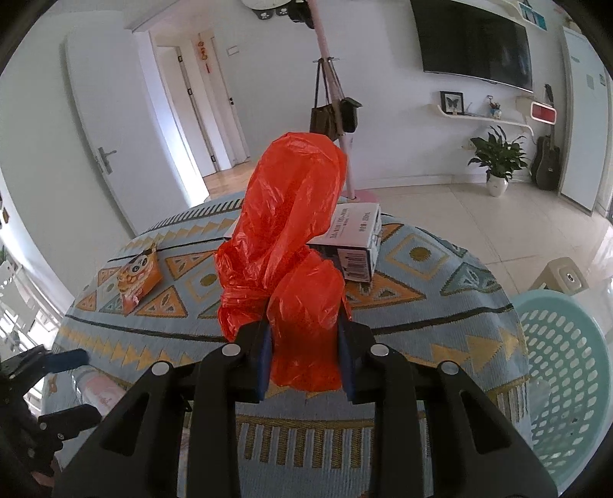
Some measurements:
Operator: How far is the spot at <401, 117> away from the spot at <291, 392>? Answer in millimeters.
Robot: approximately 1696 millimeters
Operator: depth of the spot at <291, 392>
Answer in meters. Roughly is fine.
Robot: approximately 0.13 meters
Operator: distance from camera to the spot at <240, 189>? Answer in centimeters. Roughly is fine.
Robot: approximately 237 centimeters
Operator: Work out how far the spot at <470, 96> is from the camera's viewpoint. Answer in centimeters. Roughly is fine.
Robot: approximately 111 centimeters
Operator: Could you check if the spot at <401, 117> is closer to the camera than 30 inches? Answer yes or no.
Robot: no
